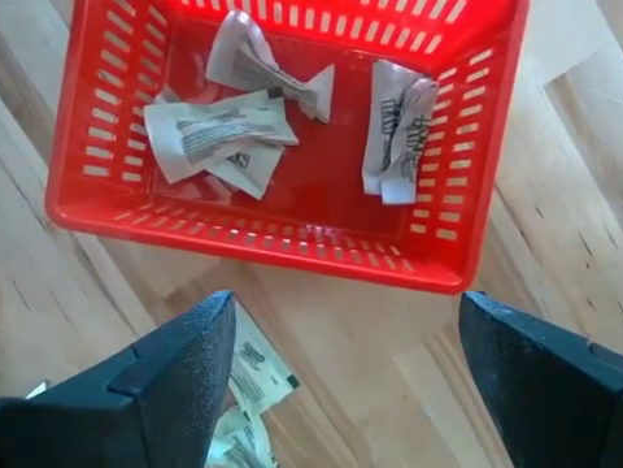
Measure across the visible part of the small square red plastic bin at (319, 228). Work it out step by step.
Real span ~ 15.2 cm
Opposite edges: (64, 82), (499, 149)
Apparent span = sqrt((499 - 64)**2 + (149 - 82)**2) = 440 px
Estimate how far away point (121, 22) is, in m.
0.16
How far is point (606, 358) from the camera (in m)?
0.07
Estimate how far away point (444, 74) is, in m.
0.19
